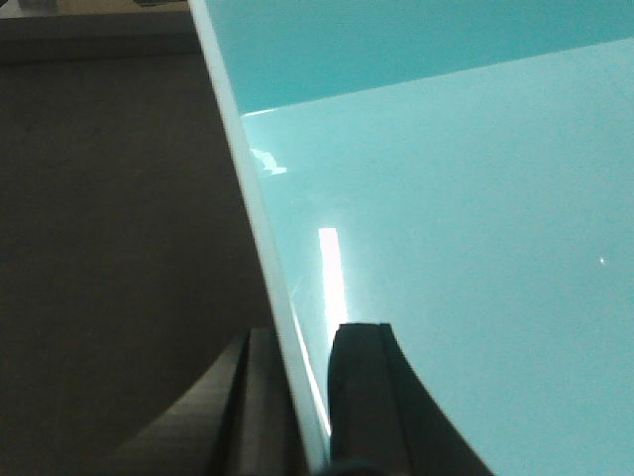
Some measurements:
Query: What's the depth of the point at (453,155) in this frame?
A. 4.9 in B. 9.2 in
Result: B.
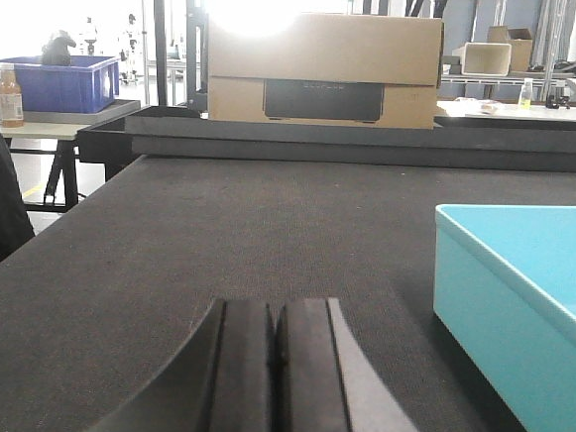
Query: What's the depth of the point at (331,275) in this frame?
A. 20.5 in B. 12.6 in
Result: A.
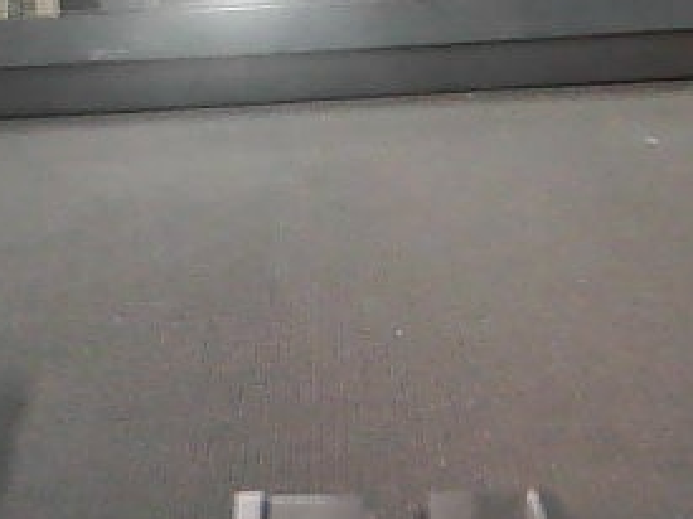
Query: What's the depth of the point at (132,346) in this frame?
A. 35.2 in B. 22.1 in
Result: B.
